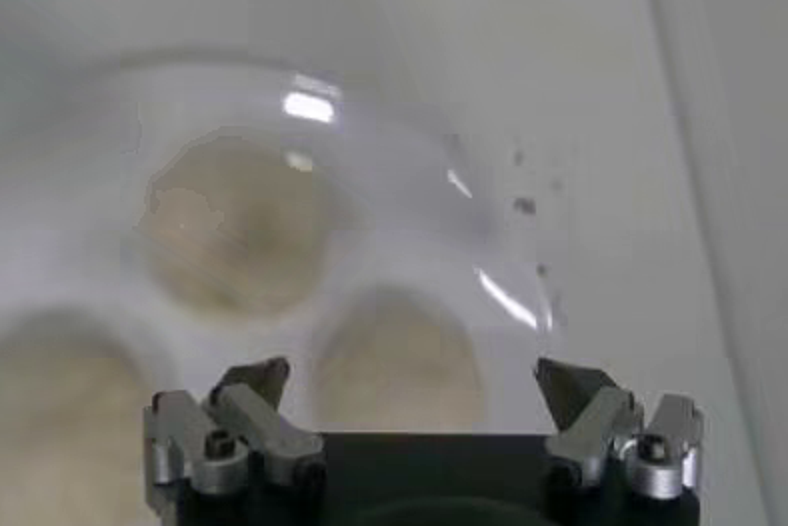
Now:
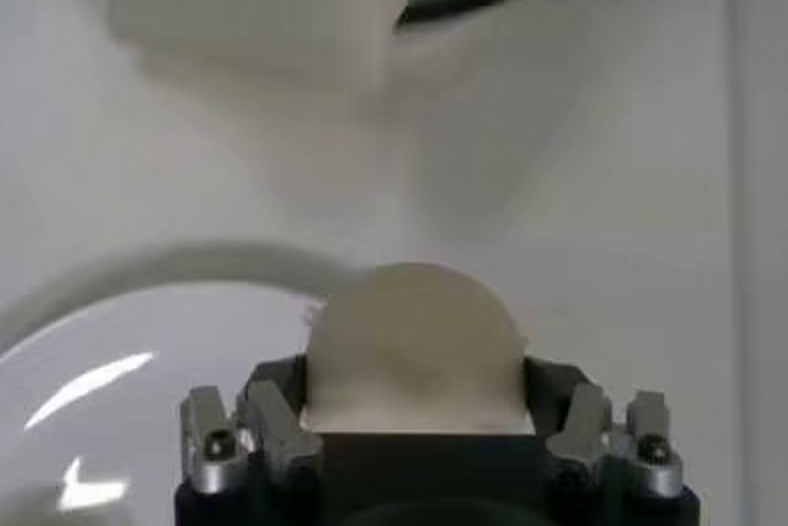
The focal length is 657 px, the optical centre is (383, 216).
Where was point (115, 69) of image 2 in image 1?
out of view
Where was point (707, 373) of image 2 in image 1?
[733, 137]
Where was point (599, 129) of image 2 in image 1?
out of view
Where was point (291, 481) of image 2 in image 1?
on the gripper
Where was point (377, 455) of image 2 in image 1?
on the gripper
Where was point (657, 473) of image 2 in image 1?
on the gripper
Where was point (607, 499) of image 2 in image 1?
on the gripper
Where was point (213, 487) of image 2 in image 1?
on the gripper
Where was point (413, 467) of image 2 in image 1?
on the gripper
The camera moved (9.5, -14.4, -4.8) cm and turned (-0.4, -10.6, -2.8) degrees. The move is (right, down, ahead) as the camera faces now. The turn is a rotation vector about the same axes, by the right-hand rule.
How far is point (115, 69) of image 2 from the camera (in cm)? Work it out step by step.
Match in image 1: out of view, so can't triangulate
Depth by eye ≈ 38.0 cm
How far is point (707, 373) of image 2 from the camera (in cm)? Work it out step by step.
Match in image 1: (733, 137)
Lens distortion: small
With the camera's turn undone = (733, 137) rotated by (0.4, 10.6, 2.8) degrees = (913, 144)
Shift in y = 144 − 373 = -229 px
Pixels from centre = 144 − 216 = -72 px
Depth = (focal length × move down − pixels from centre × move ahead) ÷ shift = (657 × (-14.4) − (-72) × (-4.8)) ÷ (-229) = (-9460.8 − 345.6) ÷ (-229) = -9806.4 ÷ (-229) = 42.8 cm
